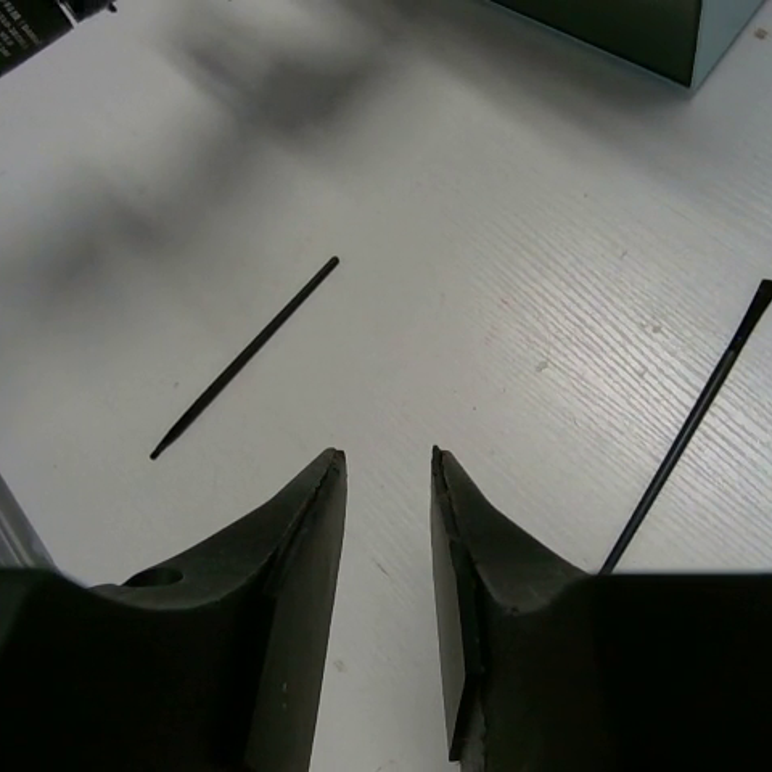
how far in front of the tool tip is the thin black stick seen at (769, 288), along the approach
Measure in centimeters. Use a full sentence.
The axial distance from the jaws to the thin black stick seen at (769, 288) is 13.6 centimeters.
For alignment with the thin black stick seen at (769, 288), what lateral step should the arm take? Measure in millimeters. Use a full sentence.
Compared with the fingertips, the thin black stick seen at (769, 288) sits off to the side by 167 millimeters right.
